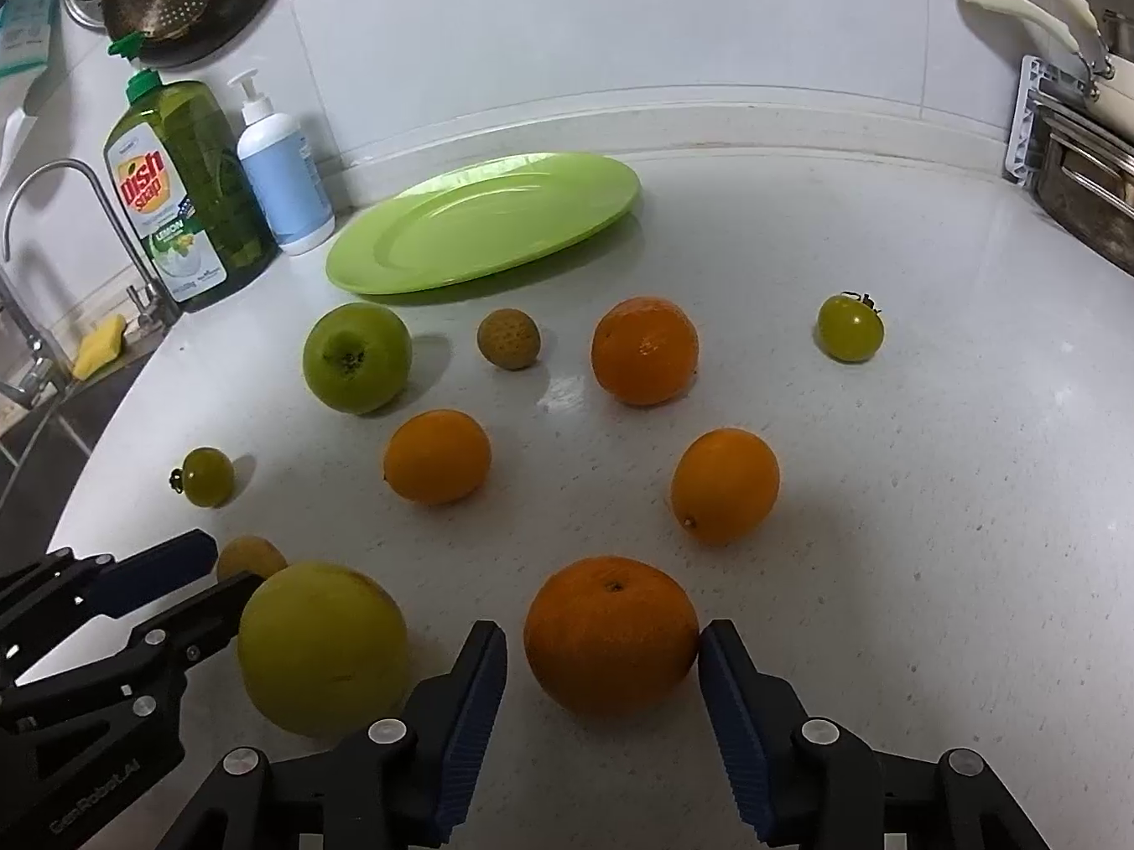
1. What width must the gripper clear to close on the orange? I need it in m.
0.040
